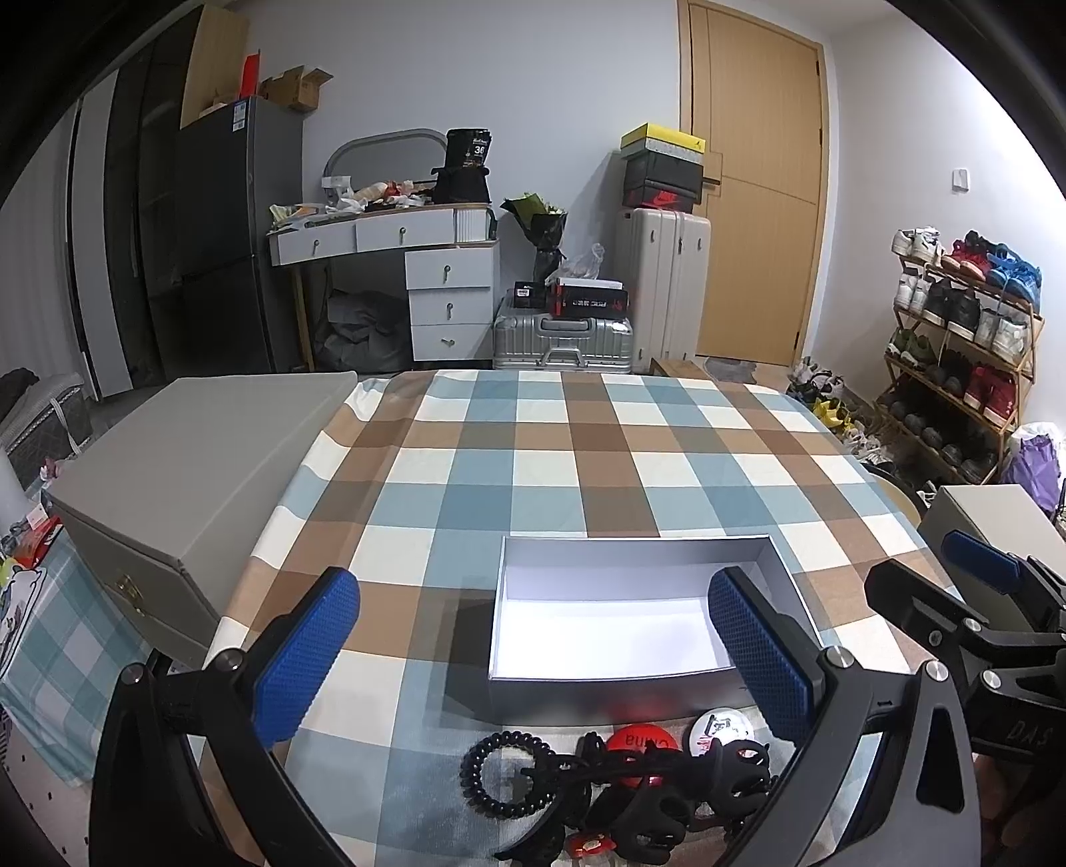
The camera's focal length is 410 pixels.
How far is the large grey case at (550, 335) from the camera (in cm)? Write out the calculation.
True size ≈ 45.9 cm
Edges: (493, 333), (632, 338)
Size in pixels = sqrt((632 - 493)^2 + (338 - 333)^2) = 139 px
Depth = focal length * true size / size in pixels = 410 * 45.9 / 139 = 135.4 cm
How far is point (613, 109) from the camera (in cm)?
135.6
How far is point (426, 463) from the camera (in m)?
0.41
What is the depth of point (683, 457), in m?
0.43
